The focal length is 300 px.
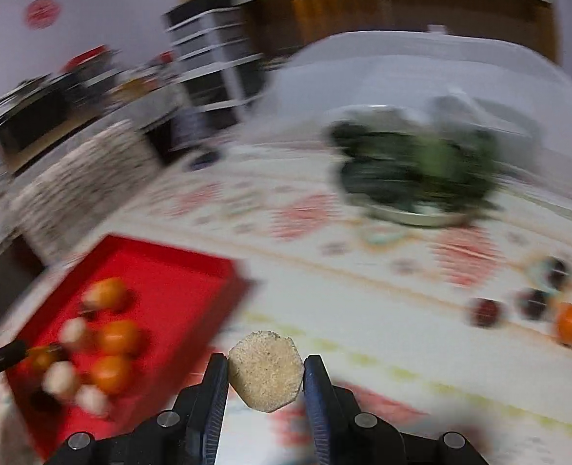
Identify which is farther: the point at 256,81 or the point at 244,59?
the point at 256,81

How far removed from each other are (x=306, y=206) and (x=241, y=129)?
416mm

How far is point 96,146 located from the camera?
0.63m

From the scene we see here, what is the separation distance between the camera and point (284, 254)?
29.6 cm

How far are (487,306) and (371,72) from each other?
42.4cm

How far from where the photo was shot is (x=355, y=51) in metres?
0.44

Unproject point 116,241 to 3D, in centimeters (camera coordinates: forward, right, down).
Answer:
(35.2, -22.2, 0.5)

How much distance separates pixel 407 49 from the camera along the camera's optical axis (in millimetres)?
401

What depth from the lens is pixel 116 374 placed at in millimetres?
185

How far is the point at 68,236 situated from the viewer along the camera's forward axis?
577 mm

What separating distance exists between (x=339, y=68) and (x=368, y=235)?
0.33 metres

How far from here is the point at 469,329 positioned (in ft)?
0.62

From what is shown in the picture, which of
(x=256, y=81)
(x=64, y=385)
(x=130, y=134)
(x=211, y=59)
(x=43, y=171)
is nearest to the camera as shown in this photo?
(x=64, y=385)

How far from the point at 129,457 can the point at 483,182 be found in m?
0.34

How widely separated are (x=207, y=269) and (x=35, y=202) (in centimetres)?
55.8

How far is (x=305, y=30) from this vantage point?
1351 mm

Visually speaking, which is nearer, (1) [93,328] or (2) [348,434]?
(2) [348,434]

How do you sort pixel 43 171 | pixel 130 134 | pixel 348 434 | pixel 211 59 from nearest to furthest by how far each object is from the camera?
1. pixel 348 434
2. pixel 130 134
3. pixel 43 171
4. pixel 211 59

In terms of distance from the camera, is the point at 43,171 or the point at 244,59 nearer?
the point at 43,171

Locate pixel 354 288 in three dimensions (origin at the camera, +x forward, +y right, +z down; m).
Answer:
(0.245, 0.058, 0.046)

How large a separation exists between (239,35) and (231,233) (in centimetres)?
143.3

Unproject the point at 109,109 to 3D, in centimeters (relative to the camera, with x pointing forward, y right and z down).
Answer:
(125.6, -87.2, -67.5)

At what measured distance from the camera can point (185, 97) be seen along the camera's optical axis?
1.49 metres
